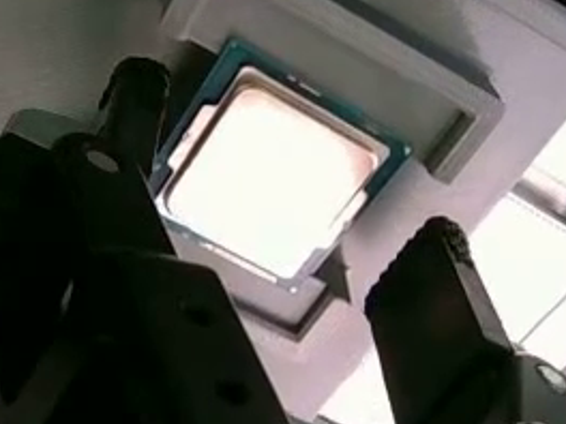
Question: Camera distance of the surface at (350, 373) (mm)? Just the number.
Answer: 191

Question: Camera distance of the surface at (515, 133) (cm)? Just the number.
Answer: 16.1

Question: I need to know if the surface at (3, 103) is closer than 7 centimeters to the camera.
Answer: no

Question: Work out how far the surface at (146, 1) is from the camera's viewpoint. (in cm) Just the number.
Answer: 14.6

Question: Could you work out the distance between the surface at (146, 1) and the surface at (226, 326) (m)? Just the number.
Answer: 0.077

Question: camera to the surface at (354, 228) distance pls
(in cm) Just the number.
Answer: 16.9

